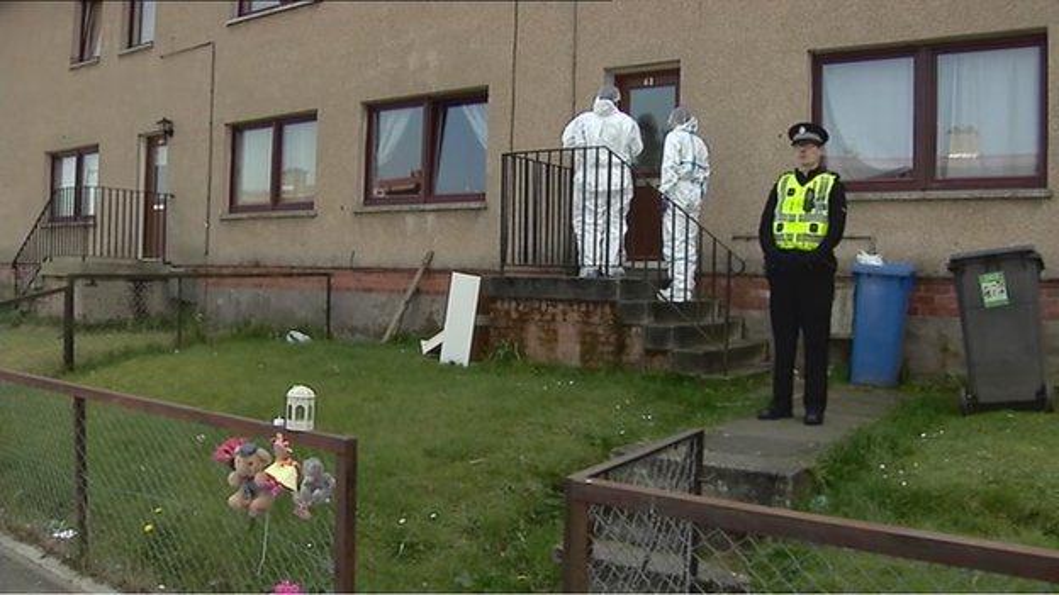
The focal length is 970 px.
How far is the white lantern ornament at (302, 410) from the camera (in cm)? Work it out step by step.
Endpoints: (300, 384), (300, 431)
Actual span ~ 18.7 cm
Span in pixels = 431 - 384 = 47 px
Distance from the camera = focal length * actual span / span in pixels = 970 * 18.7 / 47 = 385.9 cm
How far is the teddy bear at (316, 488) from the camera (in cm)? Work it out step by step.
Endpoints: (319, 458), (303, 519)
Actual span ~ 22.2 cm
Span in pixels = sqrt((319 - 303)**2 + (519 - 458)**2) = 63 px
Distance from the camera = focal length * actual span / span in pixels = 970 * 22.2 / 63 = 341.8 cm
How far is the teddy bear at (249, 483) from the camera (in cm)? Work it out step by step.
Endpoints: (251, 441), (249, 515)
Actual span ~ 27.7 cm
Span in pixels = sqrt((251 - 249)**2 + (515 - 441)**2) = 74 px
Distance from the camera = focal length * actual span / span in pixels = 970 * 27.7 / 74 = 363.1 cm
